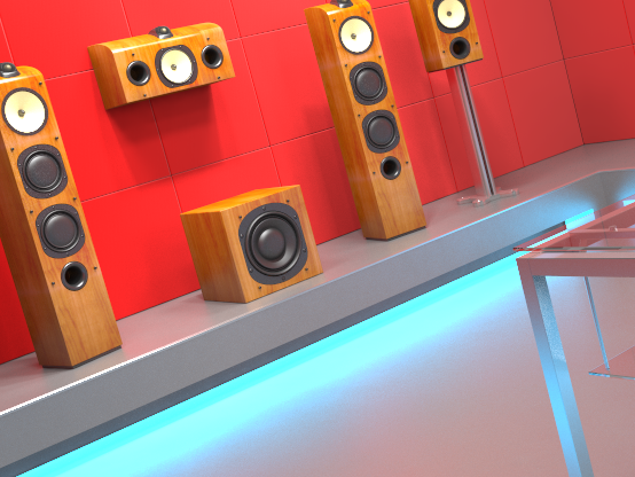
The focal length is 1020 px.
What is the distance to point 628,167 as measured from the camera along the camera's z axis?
4.48 metres

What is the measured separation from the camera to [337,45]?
4.19 meters

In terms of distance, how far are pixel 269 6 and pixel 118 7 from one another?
0.72 meters

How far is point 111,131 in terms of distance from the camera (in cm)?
420

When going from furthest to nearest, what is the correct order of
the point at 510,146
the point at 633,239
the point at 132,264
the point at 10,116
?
1. the point at 510,146
2. the point at 132,264
3. the point at 10,116
4. the point at 633,239

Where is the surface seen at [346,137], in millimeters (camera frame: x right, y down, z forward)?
(126, -437, 4363)

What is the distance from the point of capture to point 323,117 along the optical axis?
187 inches

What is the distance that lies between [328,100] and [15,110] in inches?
56.2

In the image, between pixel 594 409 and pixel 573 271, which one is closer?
pixel 573 271

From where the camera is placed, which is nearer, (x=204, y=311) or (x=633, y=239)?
(x=633, y=239)

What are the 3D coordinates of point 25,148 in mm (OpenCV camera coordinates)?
(-967, -302, 3459)

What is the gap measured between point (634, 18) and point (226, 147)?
2.28 m

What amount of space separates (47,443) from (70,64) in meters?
1.59

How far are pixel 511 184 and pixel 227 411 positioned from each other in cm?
215

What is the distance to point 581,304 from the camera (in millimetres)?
3503

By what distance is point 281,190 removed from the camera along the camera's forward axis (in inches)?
154

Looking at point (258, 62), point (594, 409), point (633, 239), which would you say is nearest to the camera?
point (633, 239)

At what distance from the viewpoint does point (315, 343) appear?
157 inches

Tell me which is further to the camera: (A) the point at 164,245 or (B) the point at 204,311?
(A) the point at 164,245

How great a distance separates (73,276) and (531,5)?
3108 mm

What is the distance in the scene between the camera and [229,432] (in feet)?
10.5

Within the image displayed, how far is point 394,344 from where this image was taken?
3.67m

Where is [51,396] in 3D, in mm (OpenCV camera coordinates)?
(-821, 485, 3256)
